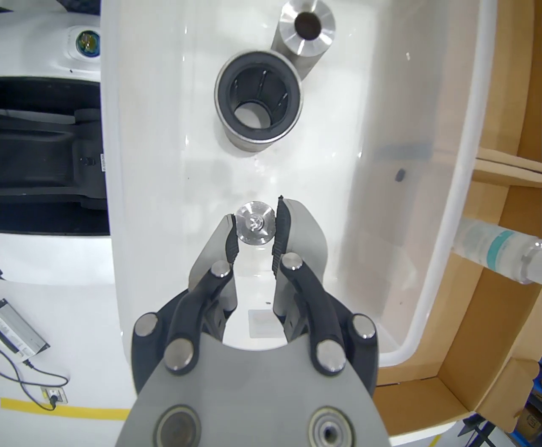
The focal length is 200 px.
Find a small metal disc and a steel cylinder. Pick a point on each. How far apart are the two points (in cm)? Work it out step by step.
Small metal disc: pixel (253, 231), depth ≈ 12.9 cm
Steel cylinder: pixel (297, 50), depth ≈ 12.6 cm
Difference across the image ≈ 12.1 cm
Depth difference = 12.9 - 12.6 = 0.3 cm
Total distance = sqrt(difference across the image^2 + depth difference^2) = sqrt(12.1^2 + 0.3^2) = 12.1 cm
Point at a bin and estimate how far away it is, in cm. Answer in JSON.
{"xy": [461, 177], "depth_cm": 10.9}
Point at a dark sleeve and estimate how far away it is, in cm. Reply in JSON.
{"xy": [258, 91], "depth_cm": 14.7}
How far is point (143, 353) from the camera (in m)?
0.06
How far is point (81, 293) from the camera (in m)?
0.78
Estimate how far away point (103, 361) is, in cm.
86.8
